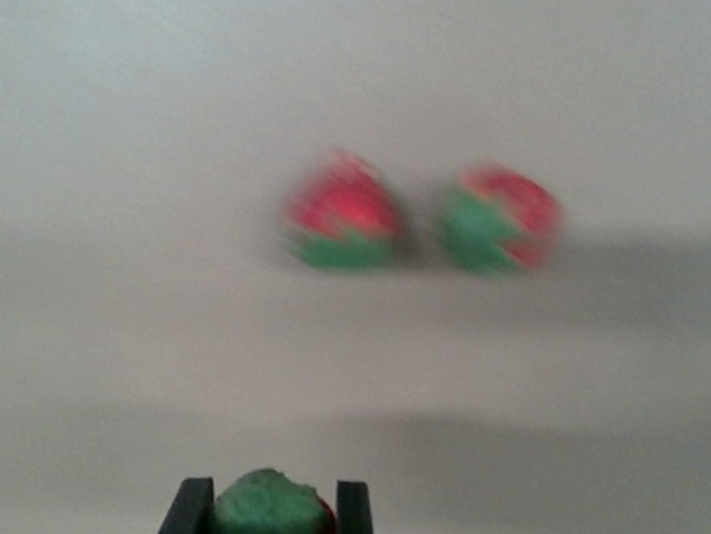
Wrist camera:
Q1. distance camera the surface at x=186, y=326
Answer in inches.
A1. 9.1 inches

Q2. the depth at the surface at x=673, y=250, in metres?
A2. 0.216 metres

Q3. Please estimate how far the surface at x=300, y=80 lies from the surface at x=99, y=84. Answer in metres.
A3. 0.066 metres

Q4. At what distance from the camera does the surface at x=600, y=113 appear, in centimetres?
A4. 20.9 centimetres

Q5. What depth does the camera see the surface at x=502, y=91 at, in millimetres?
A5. 209 millimetres

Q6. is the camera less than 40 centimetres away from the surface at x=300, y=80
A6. Yes

